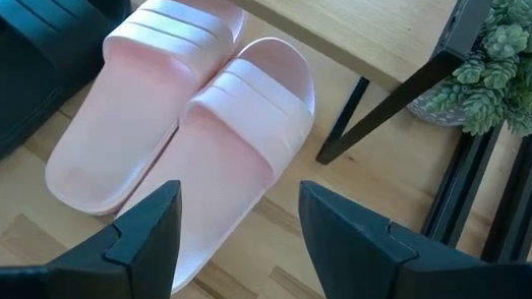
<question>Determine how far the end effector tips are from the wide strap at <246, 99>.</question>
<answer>about 6.5 inches</answer>
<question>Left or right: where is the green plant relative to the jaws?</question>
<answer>right</answer>
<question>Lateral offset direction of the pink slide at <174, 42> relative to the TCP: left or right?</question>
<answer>left</answer>
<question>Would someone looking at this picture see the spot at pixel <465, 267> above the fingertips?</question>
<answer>no</answer>
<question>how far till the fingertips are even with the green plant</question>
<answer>about 5.5 inches</answer>
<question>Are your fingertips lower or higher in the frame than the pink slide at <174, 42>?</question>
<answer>lower</answer>
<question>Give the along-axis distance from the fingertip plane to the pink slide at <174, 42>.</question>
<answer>about 7.7 inches</answer>
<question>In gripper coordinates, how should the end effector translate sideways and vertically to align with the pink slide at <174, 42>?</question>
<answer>left 1.9 inches, up 1.3 inches</answer>
